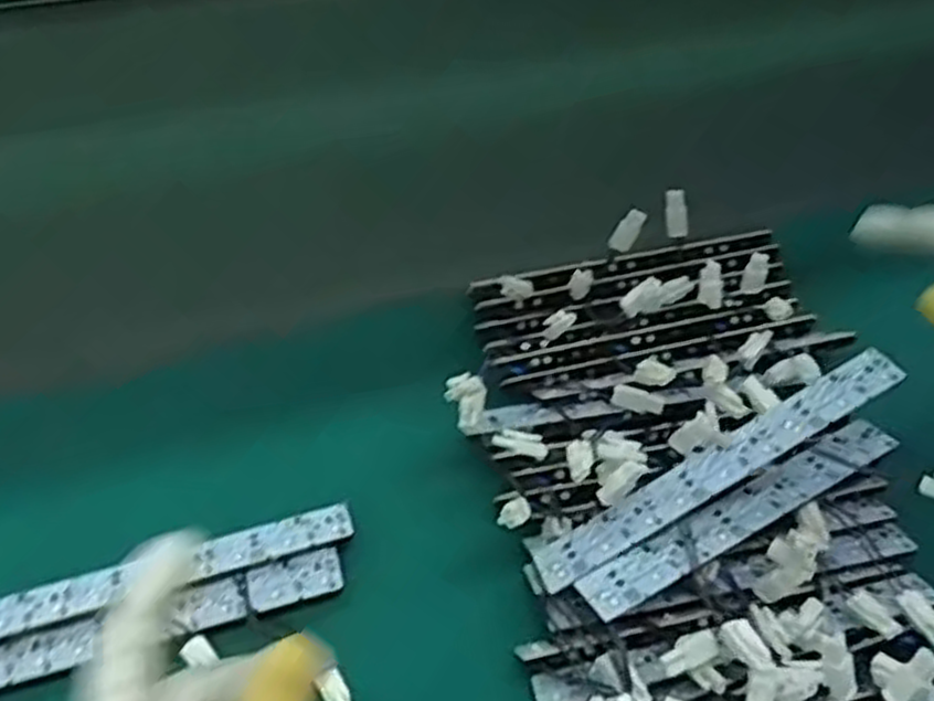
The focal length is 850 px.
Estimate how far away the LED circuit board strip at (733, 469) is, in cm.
40.0
